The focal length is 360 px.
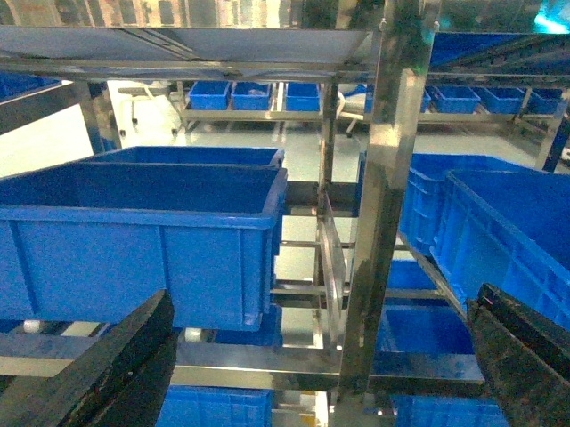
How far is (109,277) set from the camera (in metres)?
0.471

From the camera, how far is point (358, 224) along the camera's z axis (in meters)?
0.340

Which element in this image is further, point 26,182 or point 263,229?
point 26,182

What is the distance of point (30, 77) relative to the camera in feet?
2.967

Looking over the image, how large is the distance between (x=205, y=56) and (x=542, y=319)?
503 mm

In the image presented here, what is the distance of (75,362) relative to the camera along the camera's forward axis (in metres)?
0.074

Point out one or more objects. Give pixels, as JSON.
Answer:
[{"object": "mirror-like upright post", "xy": [382, 222]}]

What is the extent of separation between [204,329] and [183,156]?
67.6cm

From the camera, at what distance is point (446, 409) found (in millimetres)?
690

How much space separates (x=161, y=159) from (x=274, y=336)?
60.8 centimetres

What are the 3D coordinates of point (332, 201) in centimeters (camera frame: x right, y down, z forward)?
(13.0, -6.5, 116.8)

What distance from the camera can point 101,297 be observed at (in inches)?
19.05

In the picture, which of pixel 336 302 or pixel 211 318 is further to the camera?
pixel 336 302

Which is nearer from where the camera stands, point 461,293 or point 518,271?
point 518,271

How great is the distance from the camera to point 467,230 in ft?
1.806

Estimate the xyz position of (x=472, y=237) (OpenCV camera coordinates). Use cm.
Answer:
(26.8, 2.5, 53.4)

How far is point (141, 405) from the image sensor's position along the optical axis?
84 millimetres

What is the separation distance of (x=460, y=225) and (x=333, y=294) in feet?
0.785
